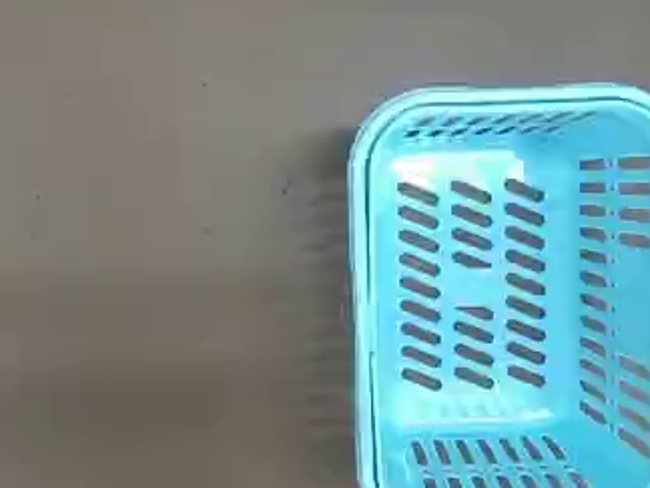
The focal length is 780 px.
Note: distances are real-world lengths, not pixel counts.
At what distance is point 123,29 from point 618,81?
14.89 inches

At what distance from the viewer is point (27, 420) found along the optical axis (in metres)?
0.607

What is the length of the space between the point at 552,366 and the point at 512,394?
0.125 ft

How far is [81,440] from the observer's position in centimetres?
60.9

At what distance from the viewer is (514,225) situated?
1.963 ft

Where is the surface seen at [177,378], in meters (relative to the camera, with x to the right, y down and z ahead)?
(-0.116, 0.105, 0.606)

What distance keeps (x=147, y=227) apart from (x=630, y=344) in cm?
35.6

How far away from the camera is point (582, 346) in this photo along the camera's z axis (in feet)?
1.943

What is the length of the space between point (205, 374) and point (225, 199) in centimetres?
13.7

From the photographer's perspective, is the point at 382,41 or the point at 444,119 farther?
the point at 382,41

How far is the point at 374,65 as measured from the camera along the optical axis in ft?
1.933

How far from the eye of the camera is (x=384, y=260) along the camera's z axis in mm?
601

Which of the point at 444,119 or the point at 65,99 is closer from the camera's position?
the point at 444,119

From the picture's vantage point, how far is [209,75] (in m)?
0.587

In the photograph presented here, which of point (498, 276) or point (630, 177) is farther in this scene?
point (498, 276)

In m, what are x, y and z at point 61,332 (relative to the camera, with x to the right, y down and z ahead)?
(-0.206, 0.069, 0.601)

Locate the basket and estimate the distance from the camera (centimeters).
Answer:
[368,318], 46.2 centimeters

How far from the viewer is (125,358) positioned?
0.604 meters
